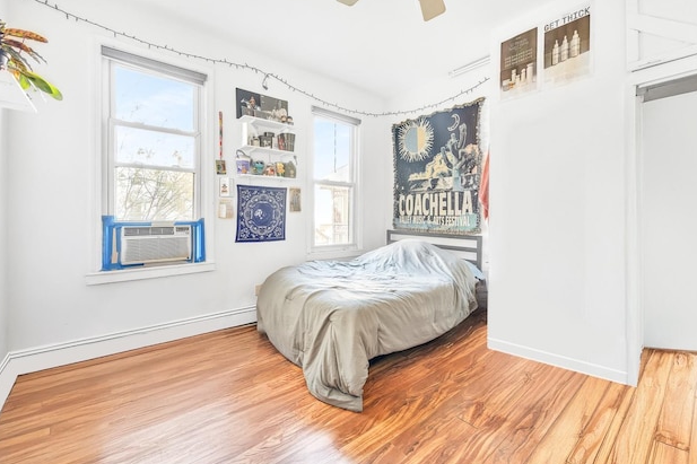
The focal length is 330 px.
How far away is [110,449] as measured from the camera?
149 cm

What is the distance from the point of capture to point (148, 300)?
2675mm

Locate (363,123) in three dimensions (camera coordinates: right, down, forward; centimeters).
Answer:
(19, -141, 427)

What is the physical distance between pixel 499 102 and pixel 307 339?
2.30 meters

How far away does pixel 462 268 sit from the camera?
3.20 meters

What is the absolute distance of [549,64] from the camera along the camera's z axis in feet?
7.67

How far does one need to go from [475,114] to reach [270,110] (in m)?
2.15

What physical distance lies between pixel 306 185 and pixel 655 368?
329 cm

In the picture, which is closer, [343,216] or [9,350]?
[9,350]

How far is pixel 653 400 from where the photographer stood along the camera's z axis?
6.18 feet

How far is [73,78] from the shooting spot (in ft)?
7.68

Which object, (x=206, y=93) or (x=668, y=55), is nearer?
(x=668, y=55)

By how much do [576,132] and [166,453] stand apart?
2.98 meters

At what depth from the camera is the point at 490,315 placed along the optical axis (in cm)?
267

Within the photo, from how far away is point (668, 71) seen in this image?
1.90 metres

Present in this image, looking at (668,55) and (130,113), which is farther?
(130,113)

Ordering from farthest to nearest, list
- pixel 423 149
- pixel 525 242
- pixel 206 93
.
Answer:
pixel 423 149
pixel 206 93
pixel 525 242

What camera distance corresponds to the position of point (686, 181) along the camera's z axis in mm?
2457

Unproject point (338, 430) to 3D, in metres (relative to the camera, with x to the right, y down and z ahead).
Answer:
(-0.05, 0.99, 1.63)

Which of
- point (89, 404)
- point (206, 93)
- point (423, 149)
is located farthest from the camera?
point (423, 149)

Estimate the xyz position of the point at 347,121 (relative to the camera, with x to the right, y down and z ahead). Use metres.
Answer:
(-0.01, -1.38, 4.11)

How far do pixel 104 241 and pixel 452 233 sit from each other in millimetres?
3293

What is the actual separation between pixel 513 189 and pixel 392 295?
124cm
